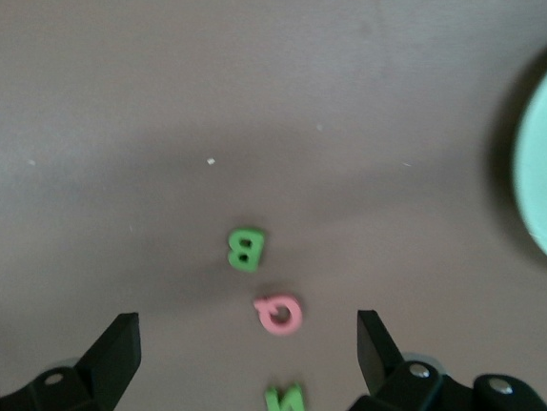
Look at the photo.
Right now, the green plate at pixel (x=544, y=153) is 9.6 inches from the gripper tips.
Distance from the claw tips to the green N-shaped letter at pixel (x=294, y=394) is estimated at 7.3 inches.
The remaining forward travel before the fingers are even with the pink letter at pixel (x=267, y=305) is 4.7 inches.
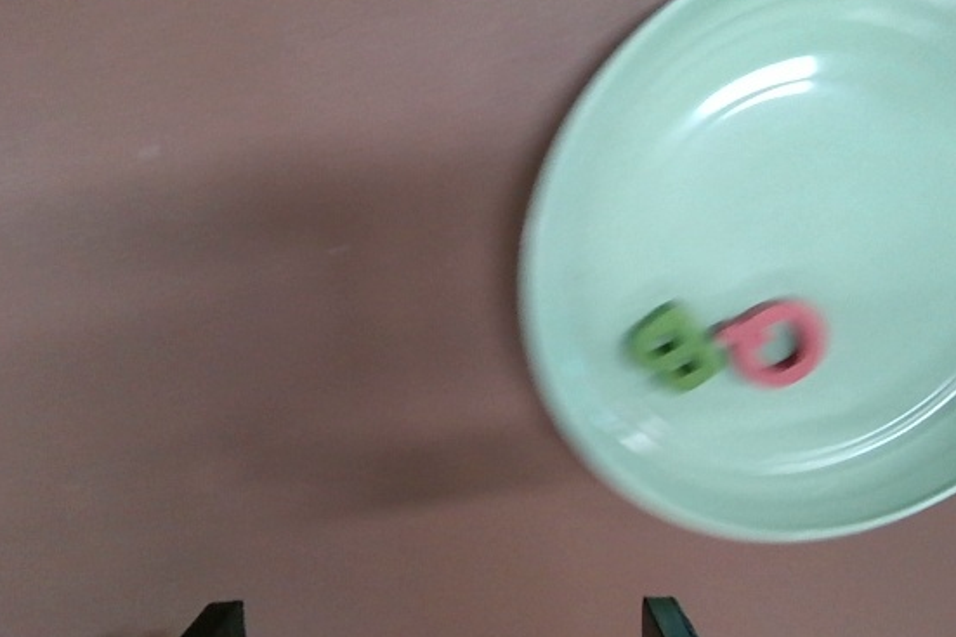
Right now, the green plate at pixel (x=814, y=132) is 7.5 inches from the gripper tips.
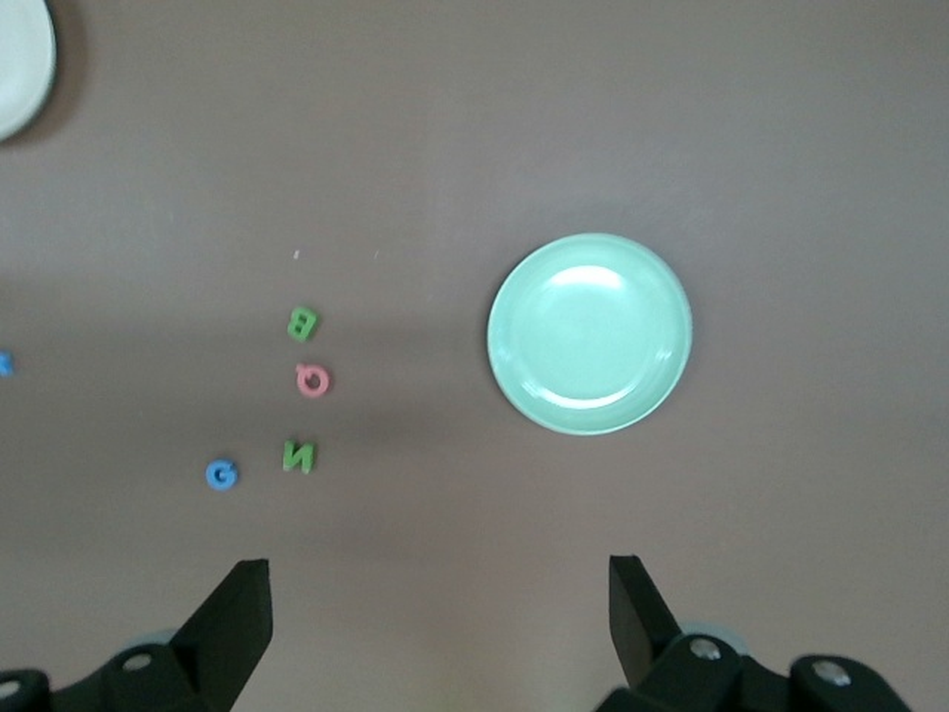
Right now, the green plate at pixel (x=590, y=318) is 17.7 inches from the gripper tips.
